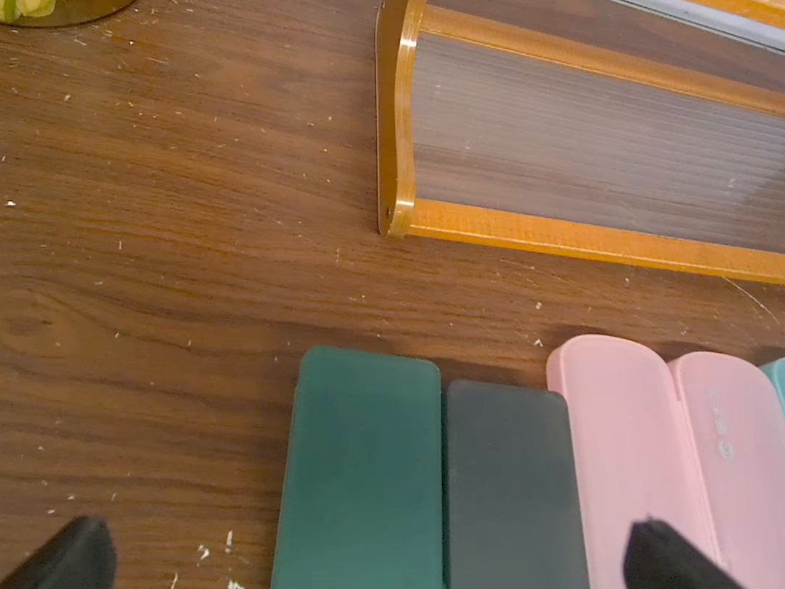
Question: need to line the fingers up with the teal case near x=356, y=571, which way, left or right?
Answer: left

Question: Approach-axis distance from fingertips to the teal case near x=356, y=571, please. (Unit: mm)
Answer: 65

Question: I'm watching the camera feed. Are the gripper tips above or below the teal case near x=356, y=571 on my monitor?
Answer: above

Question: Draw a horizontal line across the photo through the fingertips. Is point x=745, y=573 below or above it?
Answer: below

